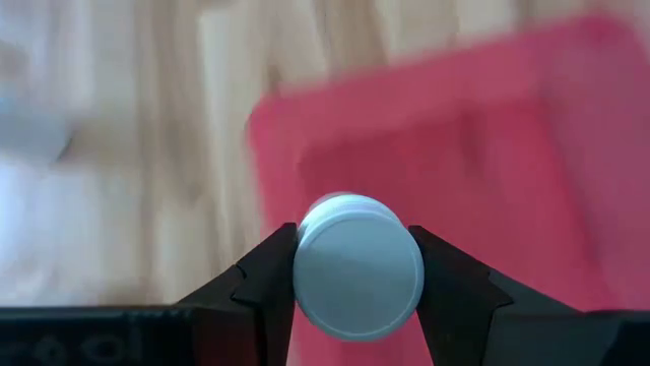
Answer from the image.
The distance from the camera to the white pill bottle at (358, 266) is 3.3 in.
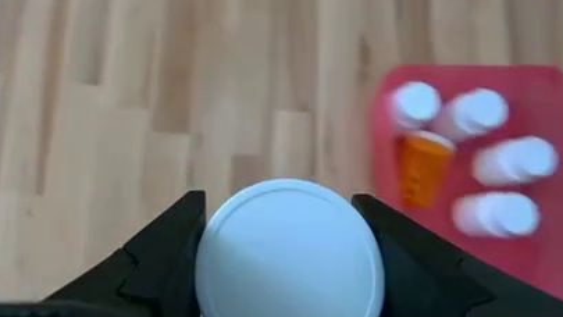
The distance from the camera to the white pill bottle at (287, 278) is 3.2 in.
